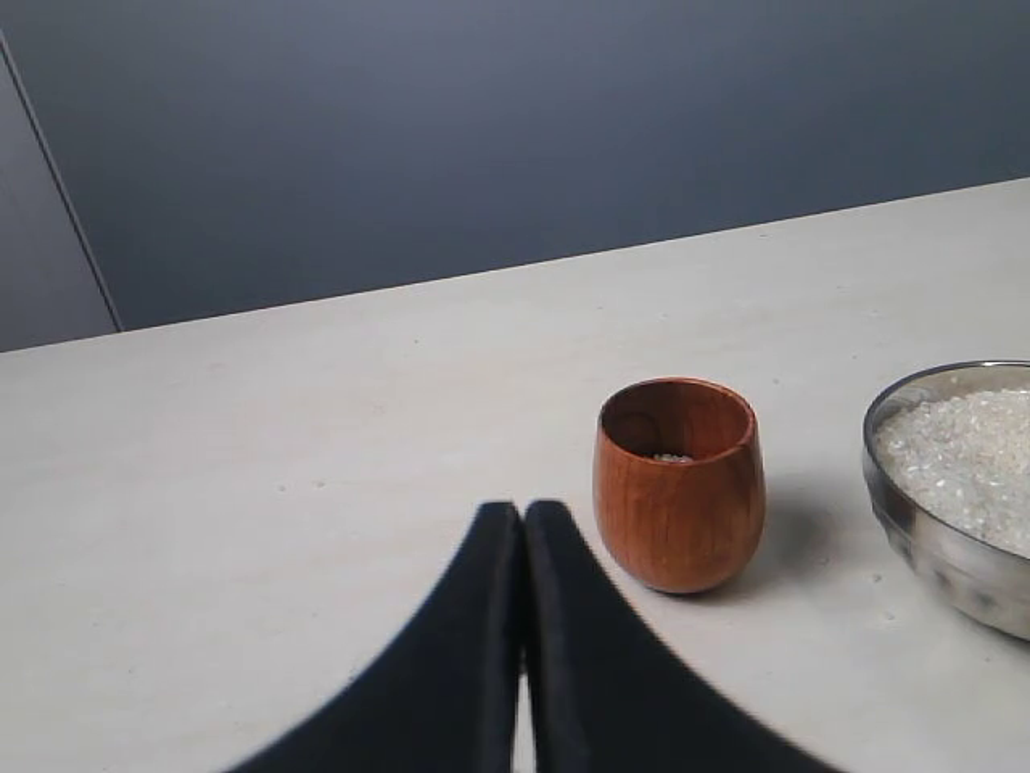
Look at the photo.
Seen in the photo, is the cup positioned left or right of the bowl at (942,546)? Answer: Left
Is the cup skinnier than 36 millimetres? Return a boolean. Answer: False
